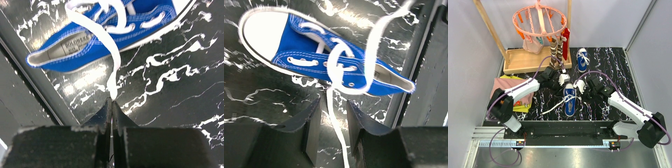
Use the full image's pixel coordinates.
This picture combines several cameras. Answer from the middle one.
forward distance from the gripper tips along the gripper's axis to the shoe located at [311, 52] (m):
0.06
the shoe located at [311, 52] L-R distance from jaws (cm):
3 to the left
